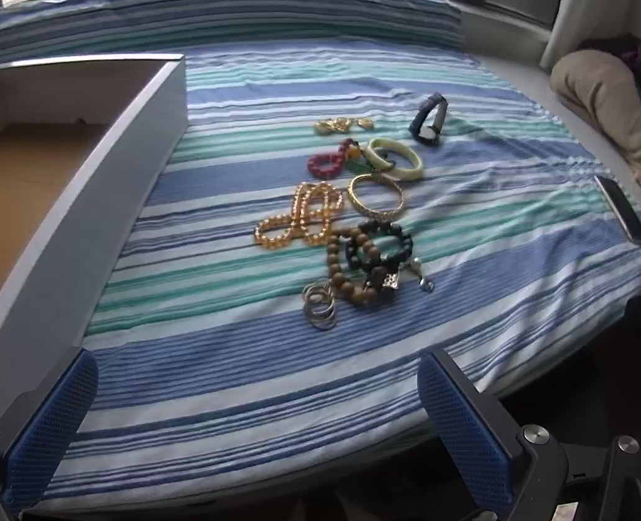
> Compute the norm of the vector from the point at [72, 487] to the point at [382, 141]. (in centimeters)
49.1
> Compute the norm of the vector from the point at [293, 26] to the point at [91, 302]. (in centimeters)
70.9
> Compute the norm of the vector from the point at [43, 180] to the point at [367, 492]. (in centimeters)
49.4
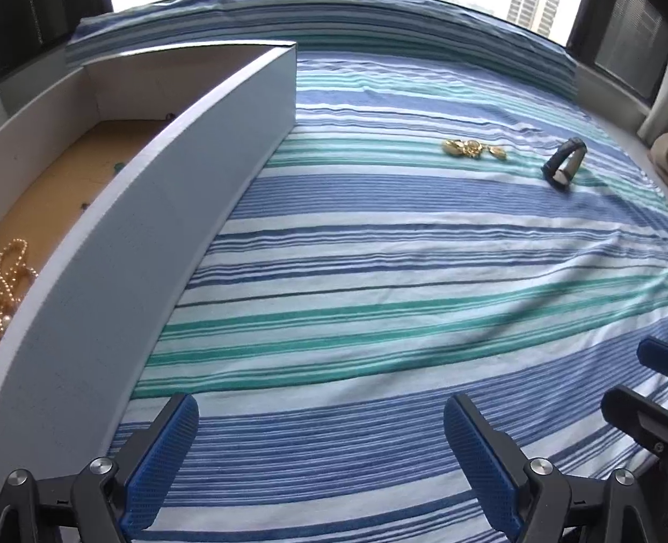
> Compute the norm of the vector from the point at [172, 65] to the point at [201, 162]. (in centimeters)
21.3
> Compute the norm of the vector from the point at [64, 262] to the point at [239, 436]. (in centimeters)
12.6
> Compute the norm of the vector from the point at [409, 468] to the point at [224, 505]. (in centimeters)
10.4
